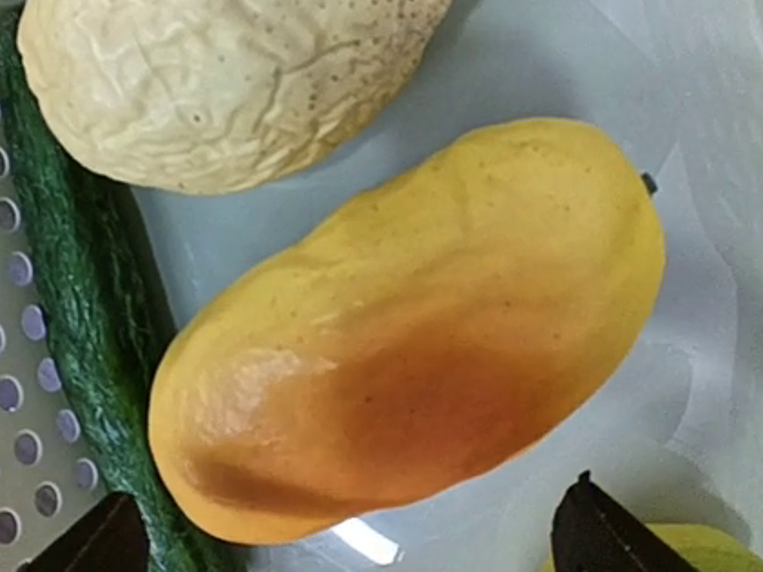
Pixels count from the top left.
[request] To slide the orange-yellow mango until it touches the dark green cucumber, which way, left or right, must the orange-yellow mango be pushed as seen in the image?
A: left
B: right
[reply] A
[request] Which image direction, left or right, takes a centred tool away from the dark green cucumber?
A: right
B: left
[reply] A
